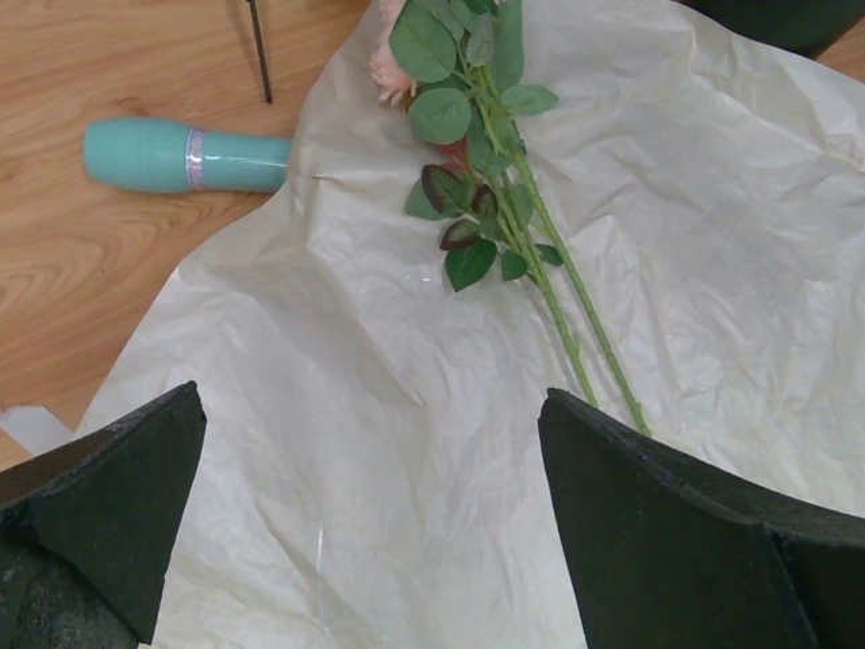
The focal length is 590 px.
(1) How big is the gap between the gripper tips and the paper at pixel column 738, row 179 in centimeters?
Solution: Around 35.7 cm
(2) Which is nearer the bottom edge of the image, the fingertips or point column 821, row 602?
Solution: Point column 821, row 602
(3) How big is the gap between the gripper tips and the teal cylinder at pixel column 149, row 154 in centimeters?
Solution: Around 25.9 cm
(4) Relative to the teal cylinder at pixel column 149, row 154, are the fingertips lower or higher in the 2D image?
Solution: Lower
